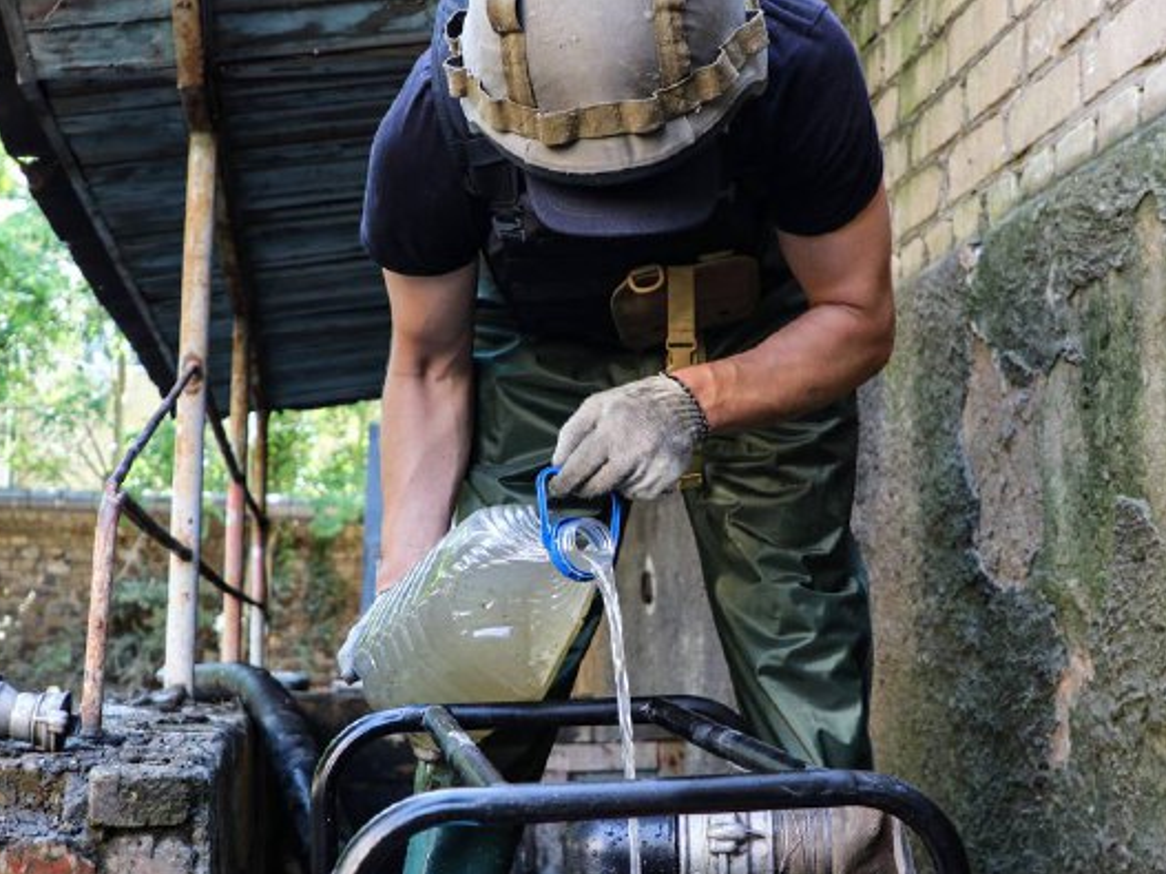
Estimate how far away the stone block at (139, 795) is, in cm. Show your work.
Opposite edges: (86, 795), (199, 795)
True size ≈ 16.1 cm
Apparent size = 199 − 86 = 113 px
Focal length ≈ 1540 px
Distance from the camera = focal length × true size ÷ apparent size = 1540 × 16.1 ÷ 113 = 219.4 cm
